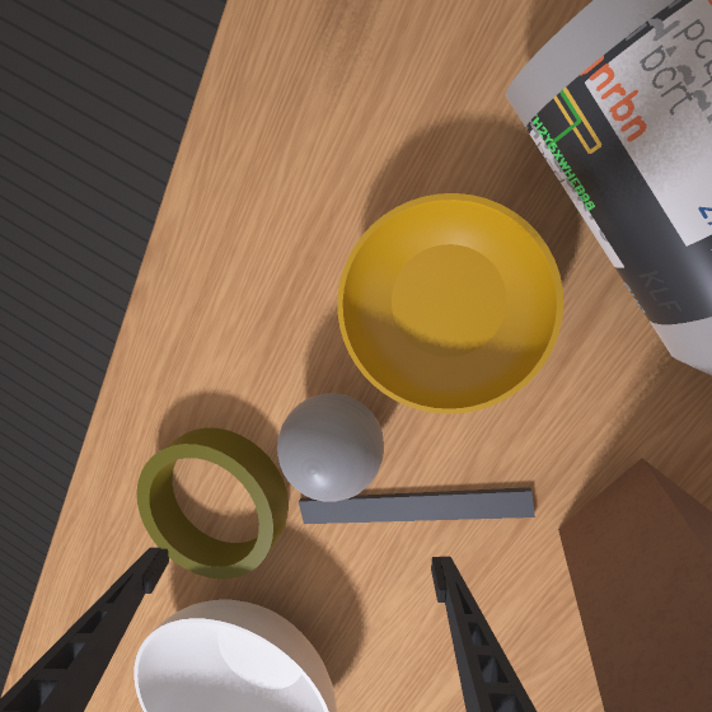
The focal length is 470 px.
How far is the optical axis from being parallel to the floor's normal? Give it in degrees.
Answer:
Around 21 deg
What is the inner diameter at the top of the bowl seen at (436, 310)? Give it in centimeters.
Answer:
Around 9.7 centimetres
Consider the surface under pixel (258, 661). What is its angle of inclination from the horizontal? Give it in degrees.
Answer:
Around 0 deg
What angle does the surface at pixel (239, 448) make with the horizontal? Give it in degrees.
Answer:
Around 90 deg
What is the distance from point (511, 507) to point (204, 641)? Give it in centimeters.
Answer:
Around 24.8 centimetres
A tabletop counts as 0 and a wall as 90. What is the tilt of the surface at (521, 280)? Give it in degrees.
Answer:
Around 37 deg
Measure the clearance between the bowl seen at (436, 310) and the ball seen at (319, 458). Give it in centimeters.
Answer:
Around 1.5 centimetres
